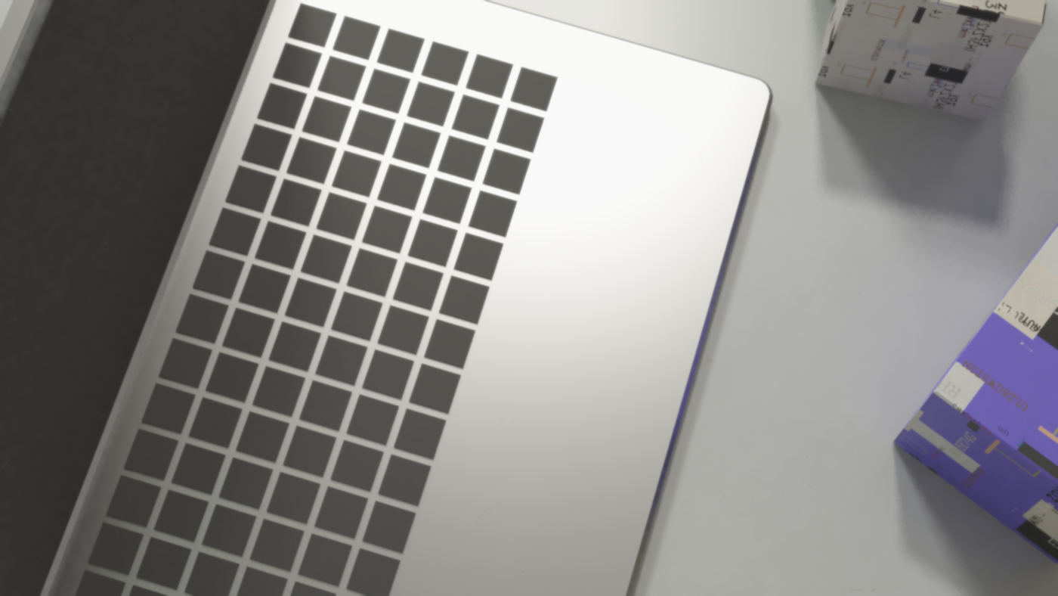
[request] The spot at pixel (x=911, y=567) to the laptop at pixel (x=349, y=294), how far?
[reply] Close to 10 inches.
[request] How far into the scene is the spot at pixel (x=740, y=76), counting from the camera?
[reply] It's 32 inches away.
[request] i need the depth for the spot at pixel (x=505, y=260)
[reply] The spot at pixel (x=505, y=260) sits about 31 inches away.
